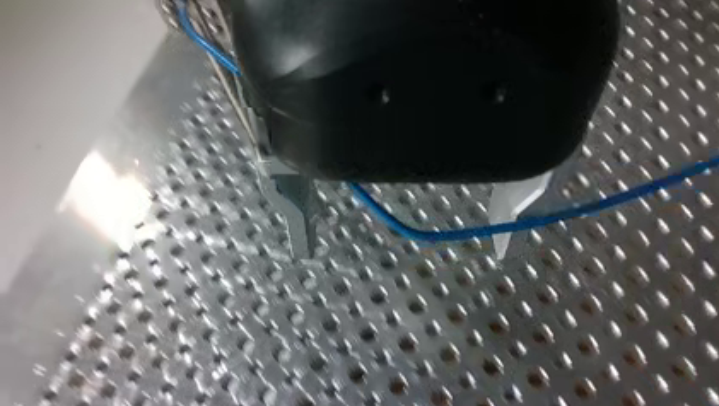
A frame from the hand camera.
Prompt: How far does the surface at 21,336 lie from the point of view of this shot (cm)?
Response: 28.4 centimeters

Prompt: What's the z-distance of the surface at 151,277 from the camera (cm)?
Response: 29.2 centimeters

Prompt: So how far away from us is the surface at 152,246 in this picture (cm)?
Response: 30.3 centimeters

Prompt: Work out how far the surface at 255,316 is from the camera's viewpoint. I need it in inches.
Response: 10.6 inches

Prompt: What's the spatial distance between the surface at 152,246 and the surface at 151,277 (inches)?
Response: 0.8 inches

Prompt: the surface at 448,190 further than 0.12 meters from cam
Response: yes

